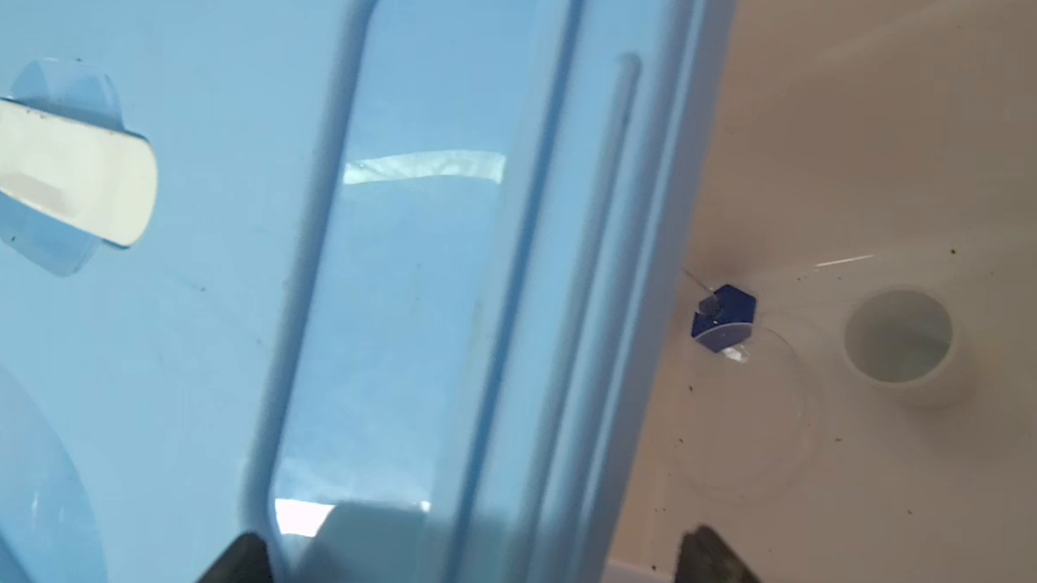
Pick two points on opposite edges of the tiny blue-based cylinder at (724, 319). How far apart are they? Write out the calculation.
Physical size: about 4.0 cm
Edges: (711, 350), (738, 288)
Size in the image = sqrt((738 - 711)^2 + (350 - 288)^2) = 68 px
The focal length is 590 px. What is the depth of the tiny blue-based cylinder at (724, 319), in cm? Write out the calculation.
Distance from the camera = focal length * physical size / size in the image = 590 * 4.0 / 68 = 34.7 cm
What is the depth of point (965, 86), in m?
0.23
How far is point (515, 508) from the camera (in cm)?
7.1
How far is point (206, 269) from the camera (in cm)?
11.7
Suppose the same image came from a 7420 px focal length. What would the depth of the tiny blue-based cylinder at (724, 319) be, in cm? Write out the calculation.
Distance from the camera = focal length * physical size / size in the image = 7420 * 4.0 / 68 = 436.5 cm
